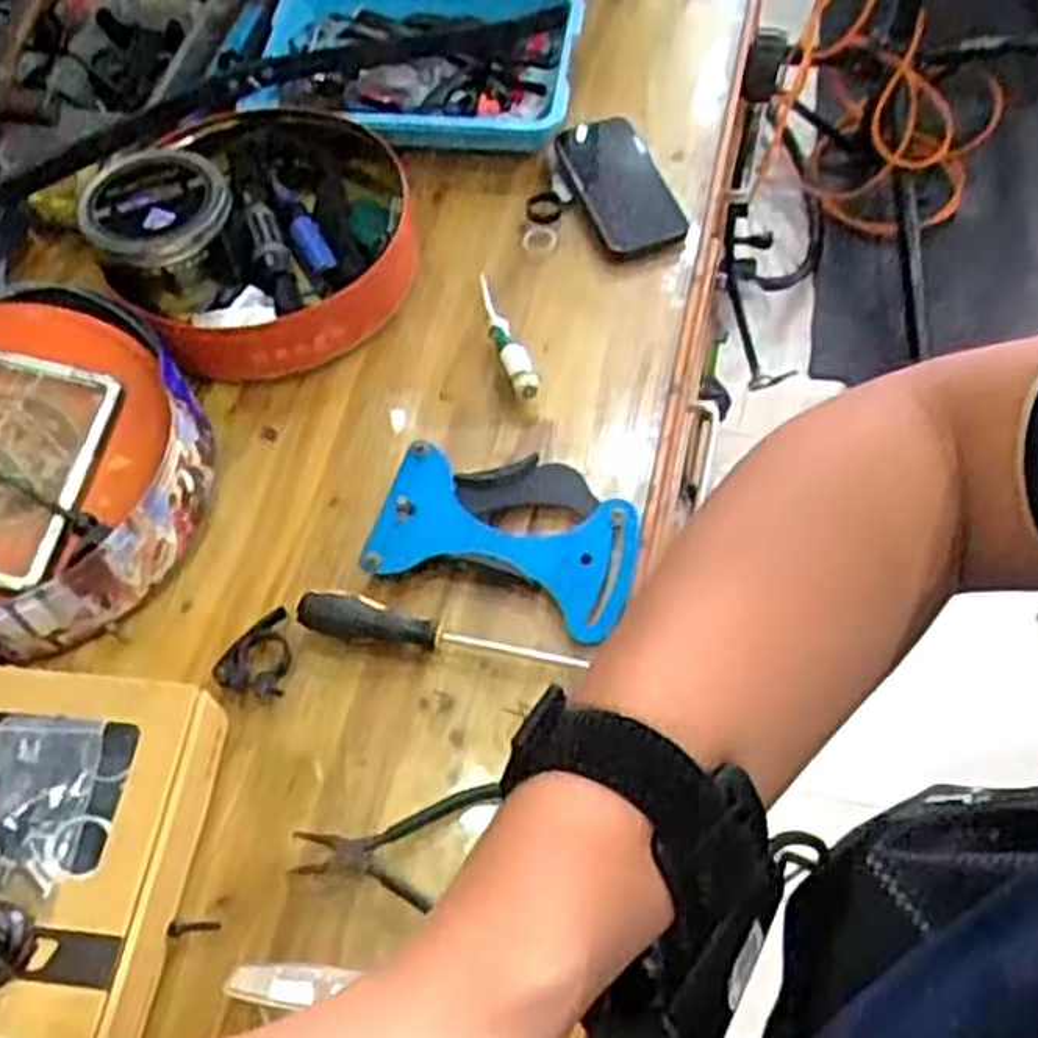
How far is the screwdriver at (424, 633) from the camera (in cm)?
76.1
